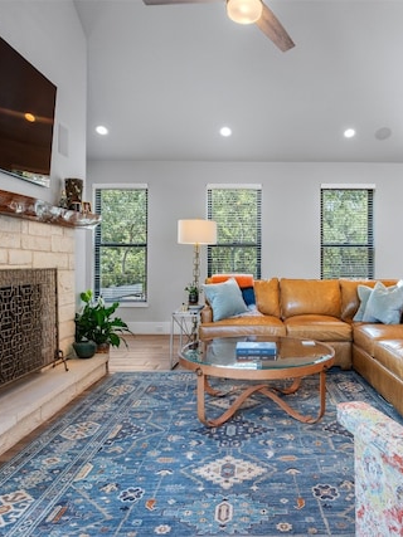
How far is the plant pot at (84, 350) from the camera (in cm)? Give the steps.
Endpoints: (72, 347), (97, 347)
True size ≈ 21.8 cm
Size in the image = 97 − 72 = 25 px
Focal length ≈ 370 px
Depth = focal length × true size ÷ size in the image = 370 × 21.8 ÷ 25 = 322.6 cm
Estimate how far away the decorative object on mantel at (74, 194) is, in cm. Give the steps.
Endpoints: (74, 177), (74, 210)
True size ≈ 28.8 cm
Size in the image = 210 − 177 = 33 px
Depth = focal length × true size ÷ size in the image = 370 × 28.8 ÷ 33 = 322.9 cm
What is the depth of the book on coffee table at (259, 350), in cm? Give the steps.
Endpoints: (235, 349), (277, 349)
True size ≈ 28.0 cm
Size in the image = 277 − 235 = 42 px
Depth = focal length × true size ÷ size in the image = 370 × 28.0 ÷ 42 = 246.7 cm
